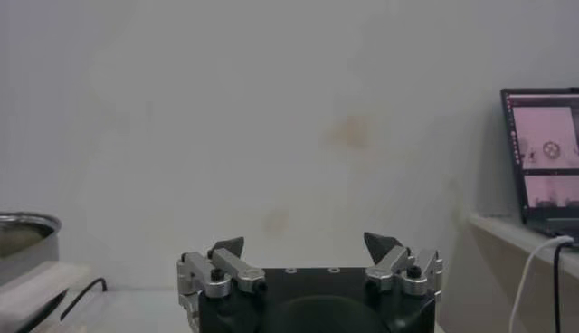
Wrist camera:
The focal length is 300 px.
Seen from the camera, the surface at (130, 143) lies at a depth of 57.7 cm.
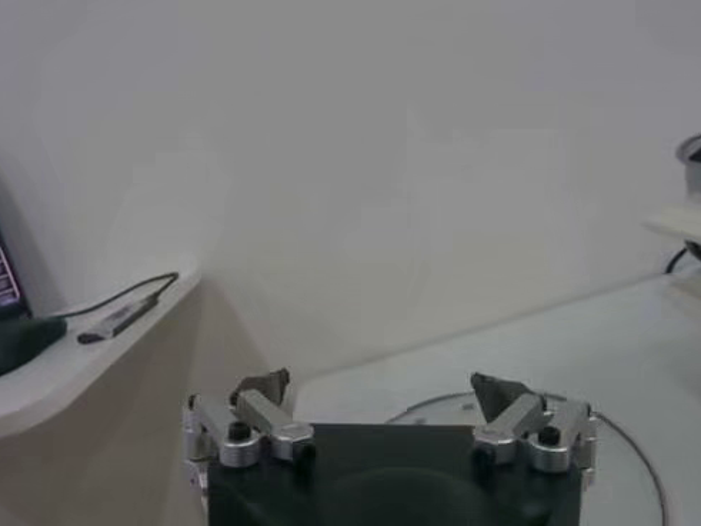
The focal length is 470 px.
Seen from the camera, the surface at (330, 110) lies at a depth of 59.0 cm.
